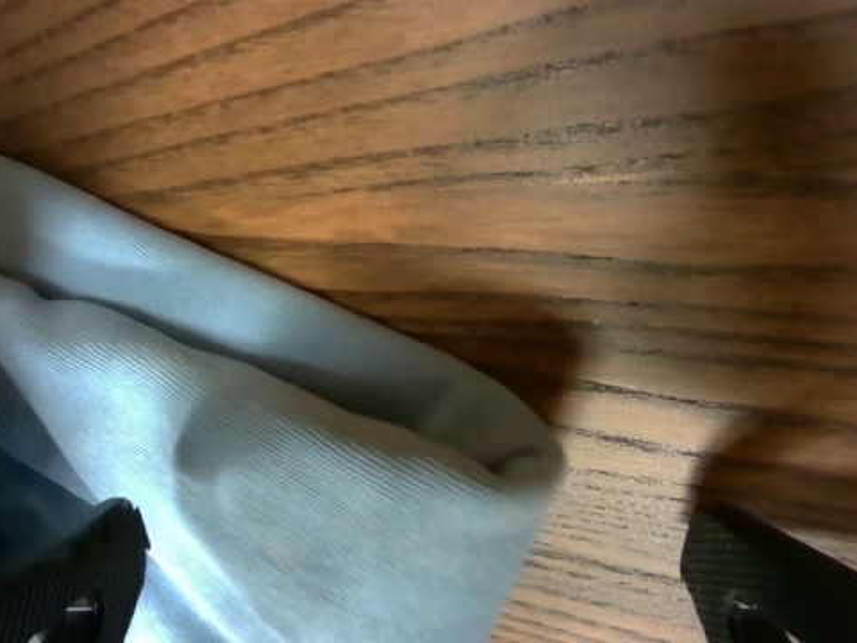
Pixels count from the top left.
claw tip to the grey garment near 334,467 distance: 17 millimeters.
